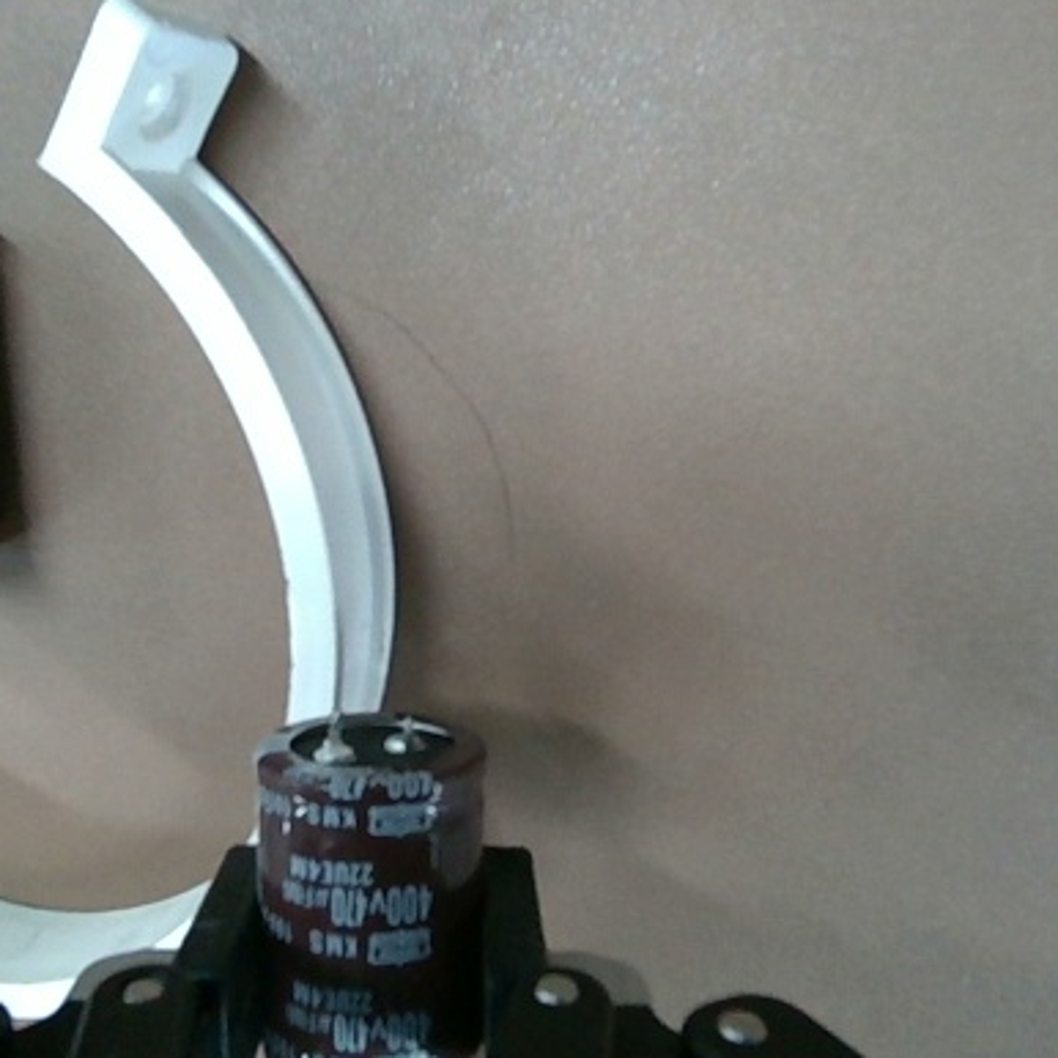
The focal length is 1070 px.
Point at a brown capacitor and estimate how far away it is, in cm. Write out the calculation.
Position in the image: (365, 916)
Edge pixels: (263, 919), (480, 922)
Size in the image = √((480 − 263)² + (922 − 919)²) = 217 px
Actual size ≈ 2.7 cm
Depth = focal length × actual size / size in the image = 1070 × 2.7 / 217 = 13.3 cm
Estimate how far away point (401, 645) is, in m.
0.174
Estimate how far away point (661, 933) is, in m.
0.171
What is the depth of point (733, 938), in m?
0.167
